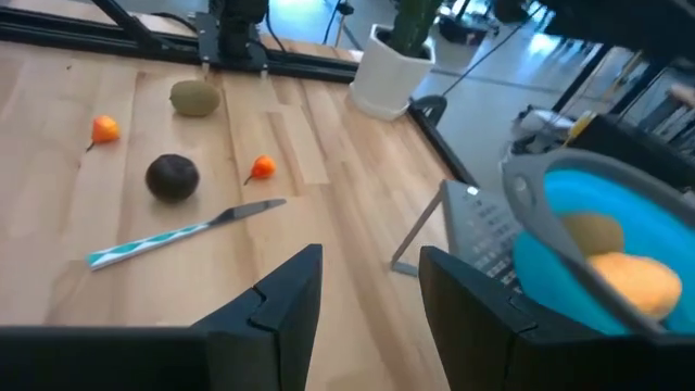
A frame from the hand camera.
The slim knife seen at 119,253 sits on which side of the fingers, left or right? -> left
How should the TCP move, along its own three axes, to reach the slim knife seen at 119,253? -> left 239 mm; down 122 mm; forward 216 mm
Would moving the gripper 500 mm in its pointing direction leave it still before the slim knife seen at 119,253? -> no
